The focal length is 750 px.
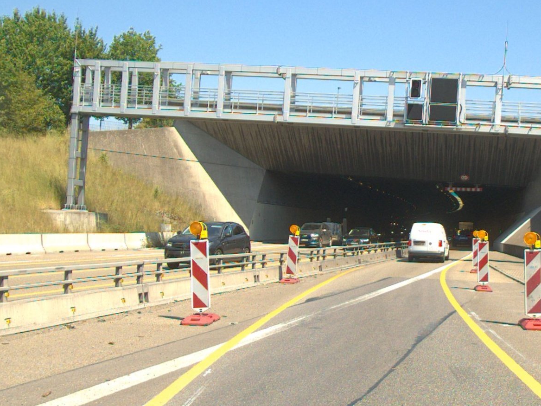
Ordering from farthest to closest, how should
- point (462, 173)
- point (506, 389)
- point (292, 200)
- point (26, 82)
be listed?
1. point (292, 200)
2. point (462, 173)
3. point (26, 82)
4. point (506, 389)

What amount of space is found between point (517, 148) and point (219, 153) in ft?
77.1

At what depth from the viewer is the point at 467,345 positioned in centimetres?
981

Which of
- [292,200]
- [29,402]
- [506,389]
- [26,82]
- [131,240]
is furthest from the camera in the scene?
[292,200]

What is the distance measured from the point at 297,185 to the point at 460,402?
67004mm

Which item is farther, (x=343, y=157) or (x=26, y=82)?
(x=343, y=157)

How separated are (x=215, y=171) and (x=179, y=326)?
4926cm

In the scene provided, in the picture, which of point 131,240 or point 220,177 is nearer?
point 131,240

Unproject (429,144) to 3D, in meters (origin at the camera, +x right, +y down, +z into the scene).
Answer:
(12.24, -4.32, 56.90)

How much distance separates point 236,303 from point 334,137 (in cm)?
4471

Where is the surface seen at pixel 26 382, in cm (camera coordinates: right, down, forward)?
(-237, 167, 751)

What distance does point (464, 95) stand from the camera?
122ft

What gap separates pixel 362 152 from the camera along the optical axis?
59.3 meters

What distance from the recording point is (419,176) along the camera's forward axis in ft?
198

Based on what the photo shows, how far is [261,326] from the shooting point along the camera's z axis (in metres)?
11.5

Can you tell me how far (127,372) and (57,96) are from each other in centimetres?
5098

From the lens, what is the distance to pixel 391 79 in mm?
37918

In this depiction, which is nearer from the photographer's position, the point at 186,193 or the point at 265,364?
the point at 265,364

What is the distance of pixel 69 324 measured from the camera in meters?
11.6

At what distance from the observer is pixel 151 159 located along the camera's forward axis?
188 ft

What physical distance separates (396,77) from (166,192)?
77.0 ft

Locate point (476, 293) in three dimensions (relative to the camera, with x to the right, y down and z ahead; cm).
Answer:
(504, 210, 1788)

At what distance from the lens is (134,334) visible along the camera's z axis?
10.6 m
